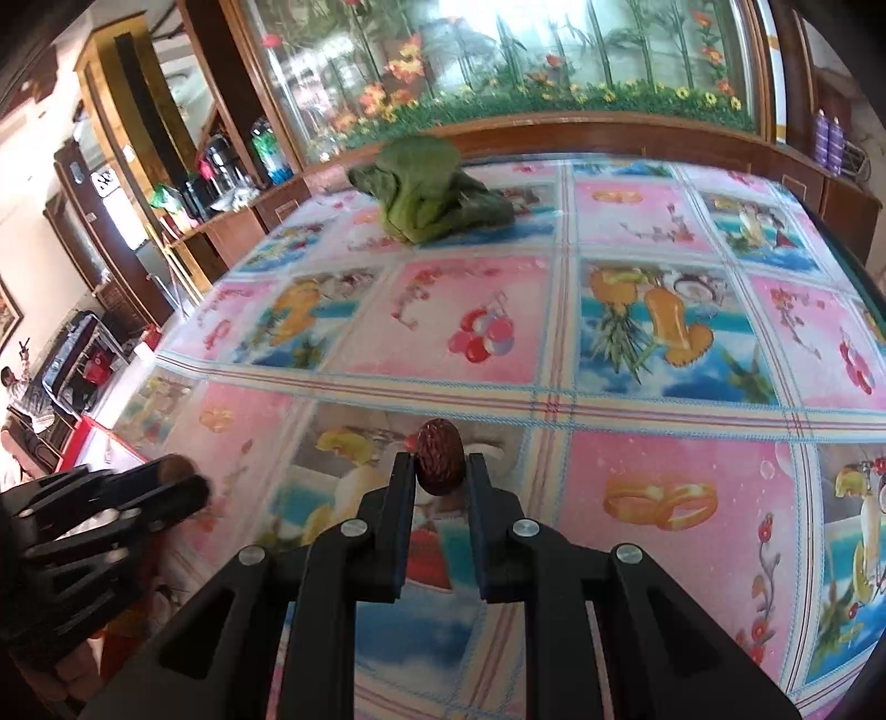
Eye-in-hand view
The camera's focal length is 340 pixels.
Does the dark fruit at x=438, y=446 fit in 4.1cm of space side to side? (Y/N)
Y
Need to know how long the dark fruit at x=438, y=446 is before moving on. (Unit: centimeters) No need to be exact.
Roughly 3cm
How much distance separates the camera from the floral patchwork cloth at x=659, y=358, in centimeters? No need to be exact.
Roughly 15cm
